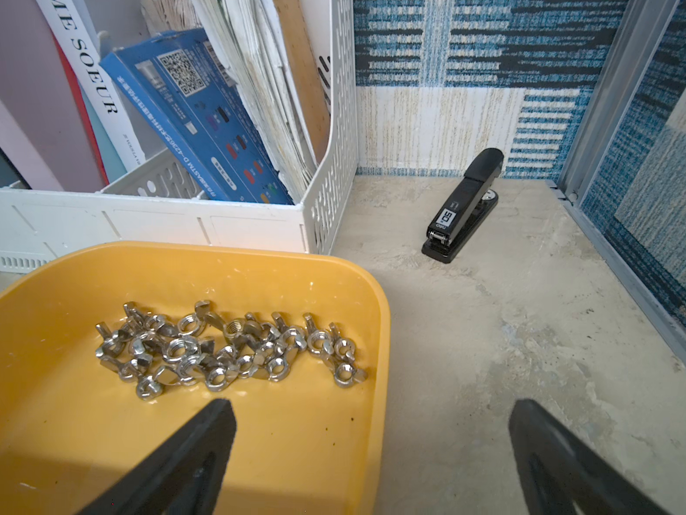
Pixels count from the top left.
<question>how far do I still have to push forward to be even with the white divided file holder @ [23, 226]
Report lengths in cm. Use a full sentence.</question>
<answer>To be level with the white divided file holder @ [23, 226], the gripper must still advance 16.6 centimetres.</answer>
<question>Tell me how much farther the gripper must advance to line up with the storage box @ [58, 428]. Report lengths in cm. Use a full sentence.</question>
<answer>Along the gripper's pointing direction, the storage box @ [58, 428] lies ahead of the fingertips by 5.7 centimetres.</answer>
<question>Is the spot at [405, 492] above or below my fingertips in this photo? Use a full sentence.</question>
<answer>In the photo, the spot at [405, 492] is below the fingertips.</answer>
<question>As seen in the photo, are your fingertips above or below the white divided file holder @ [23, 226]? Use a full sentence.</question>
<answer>The fingertips appear below the white divided file holder @ [23, 226] in the photo.</answer>
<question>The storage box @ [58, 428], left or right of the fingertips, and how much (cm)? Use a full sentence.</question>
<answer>The off-center distance of the storage box @ [58, 428] from the gripper centerline is 20.3 centimetres left.</answer>
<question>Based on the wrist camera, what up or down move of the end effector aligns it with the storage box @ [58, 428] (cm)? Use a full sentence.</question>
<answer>In the wrist view, the vertical jog that puts the tool tip in line with the storage box @ [58, 428] is 9.3 centimetres down.</answer>
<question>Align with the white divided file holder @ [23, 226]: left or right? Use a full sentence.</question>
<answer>The white divided file holder @ [23, 226] lies to the gripper's left.</answer>
